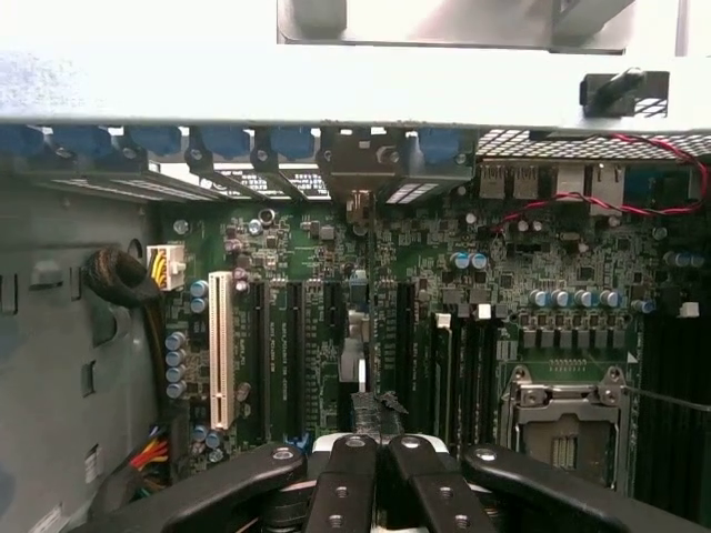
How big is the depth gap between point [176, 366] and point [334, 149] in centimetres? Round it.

11

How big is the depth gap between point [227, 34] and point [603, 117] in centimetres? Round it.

16

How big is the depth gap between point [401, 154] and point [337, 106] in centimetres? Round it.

4

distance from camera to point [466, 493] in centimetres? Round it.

8

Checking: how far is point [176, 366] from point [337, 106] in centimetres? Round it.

20

